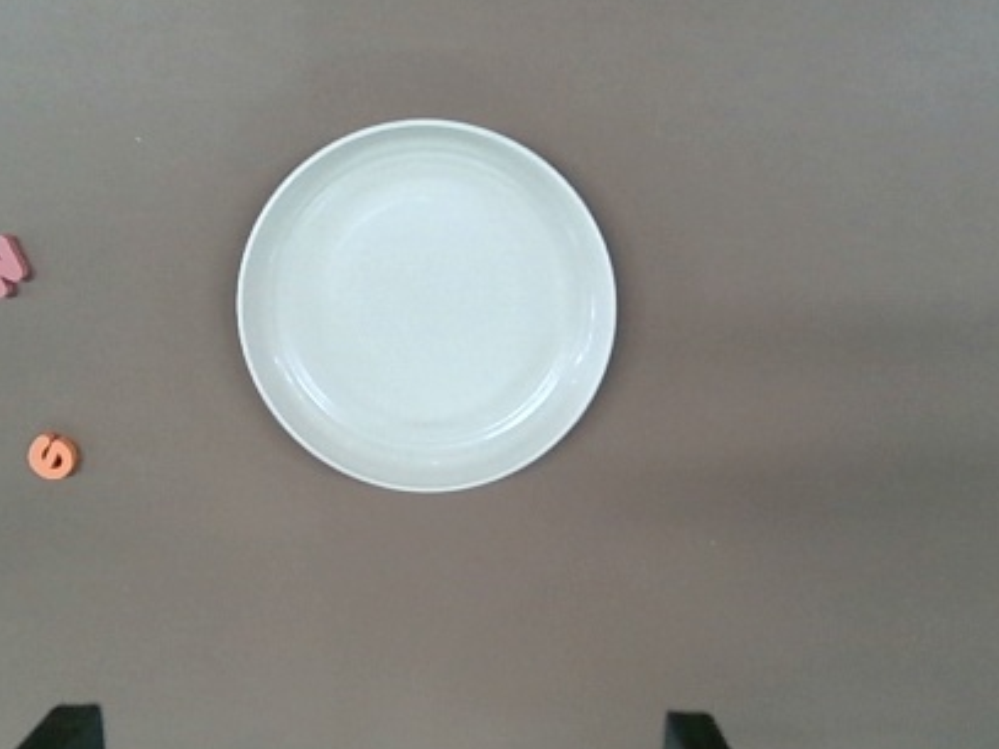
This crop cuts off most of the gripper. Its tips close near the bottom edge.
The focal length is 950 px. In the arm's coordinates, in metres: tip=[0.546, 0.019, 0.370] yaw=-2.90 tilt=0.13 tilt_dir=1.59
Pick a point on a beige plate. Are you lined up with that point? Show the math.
Beige plate: at (428, 305)
Going straight down, the gripper lands at: (448, 334)
Offset right in the image ≈ -0.010 m
Offset up in the image ≈ 0.016 m
Image right, in the arm's axes = (cos(yaw), sin(yaw)) = (cos(-2.90), sin(-2.90)) = (-0.971, -0.239)
Image up, in the arm's axes = (-sin(yaw), cos(yaw)) = (0.239, -0.971)
Move = offset right × image right + offset up × image up = -0.010 × (-0.971, -0.239) + 0.016 × (0.239, -0.971) = (0.014, -0.013) m
Target = tip + move = (0.546, 0.019) + (0.014, -0.013) = (0.560, 0.006) m
Length of the move = √(0.014² + (-0.013)²) = 0.019 m
Lined up (within 0.02 m)? 0.019 < 0.02, so yes
